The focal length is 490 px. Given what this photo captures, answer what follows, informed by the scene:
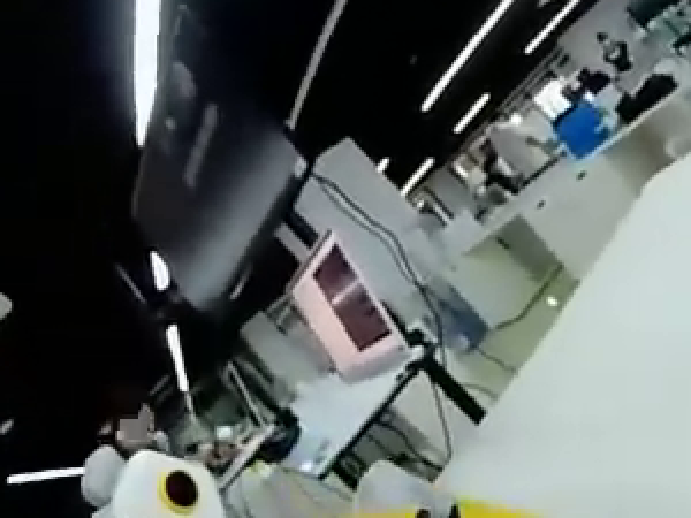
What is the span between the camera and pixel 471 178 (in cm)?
529.9

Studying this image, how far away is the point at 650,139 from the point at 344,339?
235.3cm

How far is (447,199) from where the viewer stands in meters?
5.382

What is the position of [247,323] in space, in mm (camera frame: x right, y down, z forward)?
(-1166, 739, 5649)

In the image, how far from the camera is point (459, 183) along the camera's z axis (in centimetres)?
535.7

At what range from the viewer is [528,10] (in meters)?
4.719

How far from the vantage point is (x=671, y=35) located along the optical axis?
12.306 feet

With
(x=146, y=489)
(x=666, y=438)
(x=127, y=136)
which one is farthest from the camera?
(x=127, y=136)

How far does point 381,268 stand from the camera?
14.993 feet

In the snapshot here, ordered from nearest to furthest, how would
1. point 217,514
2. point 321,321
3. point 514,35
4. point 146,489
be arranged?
point 146,489
point 217,514
point 321,321
point 514,35

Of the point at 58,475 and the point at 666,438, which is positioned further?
the point at 58,475

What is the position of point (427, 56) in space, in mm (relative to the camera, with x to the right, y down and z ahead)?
(800, -2184, 4865)

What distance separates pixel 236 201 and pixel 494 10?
4.740 m

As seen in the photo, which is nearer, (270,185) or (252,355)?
(270,185)

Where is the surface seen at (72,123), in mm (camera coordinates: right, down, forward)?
(-1636, -805, 2478)

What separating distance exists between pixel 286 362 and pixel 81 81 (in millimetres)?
3768

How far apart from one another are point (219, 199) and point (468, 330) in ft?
11.343

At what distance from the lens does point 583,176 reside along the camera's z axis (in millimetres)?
2475

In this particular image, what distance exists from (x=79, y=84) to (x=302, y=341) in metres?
3.703

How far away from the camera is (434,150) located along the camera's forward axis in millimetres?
5492

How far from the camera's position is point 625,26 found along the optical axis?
4.251m

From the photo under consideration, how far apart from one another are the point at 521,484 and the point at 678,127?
255.2 centimetres

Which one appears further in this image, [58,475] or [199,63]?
[58,475]
